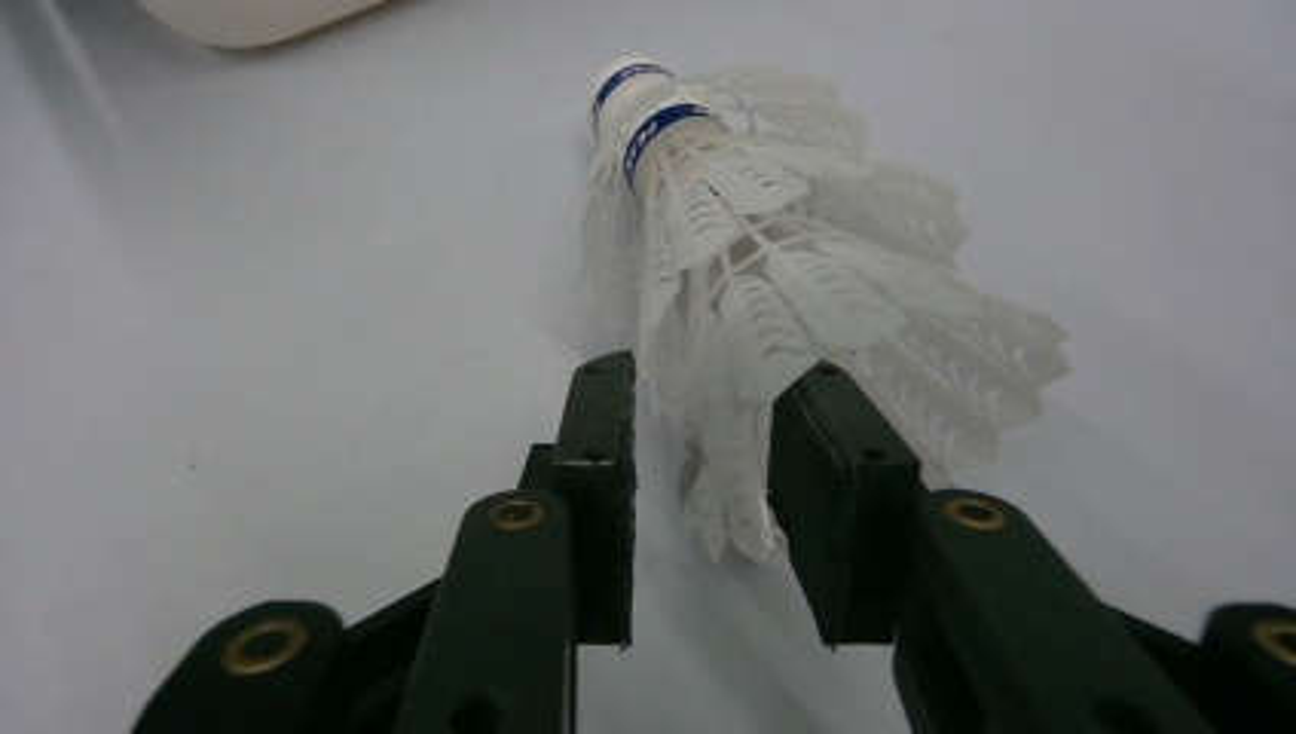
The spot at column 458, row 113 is 0 mm above the tabletop.
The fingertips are 25 mm off the tabletop.
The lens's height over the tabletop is 124 mm.
